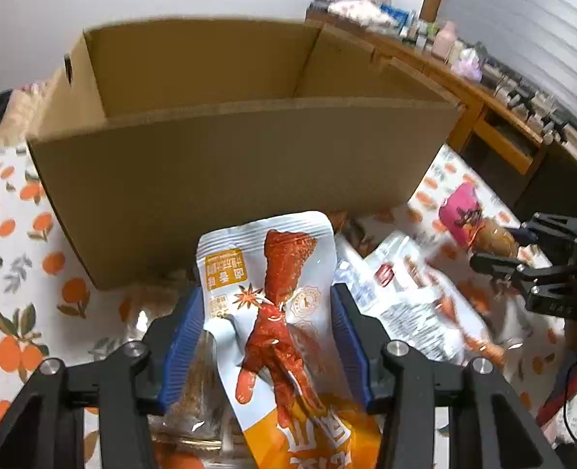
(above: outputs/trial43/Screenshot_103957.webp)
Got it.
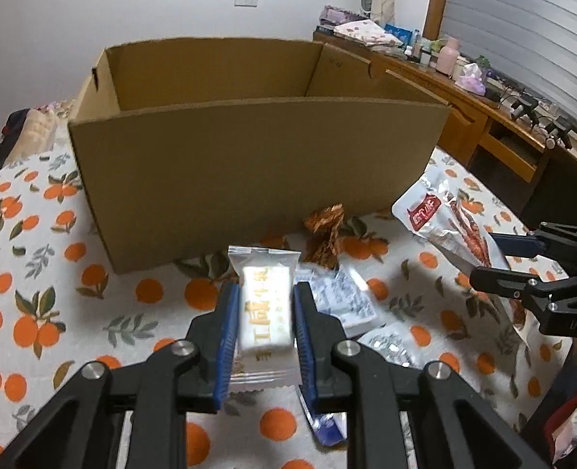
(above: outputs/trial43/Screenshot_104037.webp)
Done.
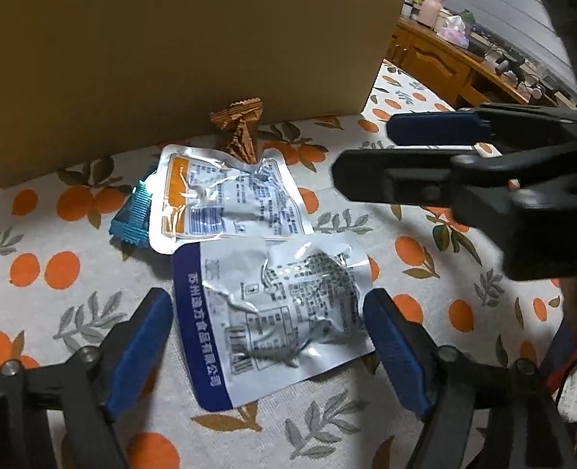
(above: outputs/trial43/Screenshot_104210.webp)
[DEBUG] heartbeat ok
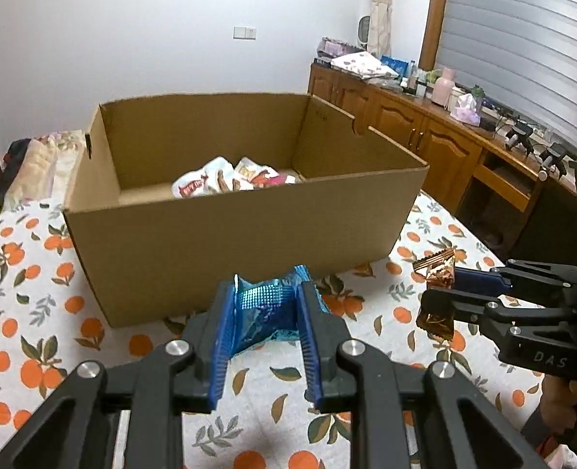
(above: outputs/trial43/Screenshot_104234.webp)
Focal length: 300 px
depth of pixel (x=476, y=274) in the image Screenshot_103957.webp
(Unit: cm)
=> 26.6
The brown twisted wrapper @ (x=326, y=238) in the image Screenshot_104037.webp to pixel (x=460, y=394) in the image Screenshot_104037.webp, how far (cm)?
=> 19.5
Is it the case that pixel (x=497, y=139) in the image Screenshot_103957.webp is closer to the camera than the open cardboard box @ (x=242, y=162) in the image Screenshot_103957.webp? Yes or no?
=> No.
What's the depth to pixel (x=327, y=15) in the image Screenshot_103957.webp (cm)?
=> 168.7
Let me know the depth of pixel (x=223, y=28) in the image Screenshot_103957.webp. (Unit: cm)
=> 29.1
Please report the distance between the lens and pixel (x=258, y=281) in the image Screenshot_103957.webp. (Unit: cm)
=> 12.6
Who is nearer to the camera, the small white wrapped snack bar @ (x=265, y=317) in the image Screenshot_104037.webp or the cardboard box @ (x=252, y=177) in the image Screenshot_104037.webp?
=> small white wrapped snack bar
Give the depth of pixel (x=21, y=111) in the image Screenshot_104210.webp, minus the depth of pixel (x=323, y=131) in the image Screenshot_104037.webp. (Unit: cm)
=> -8.6
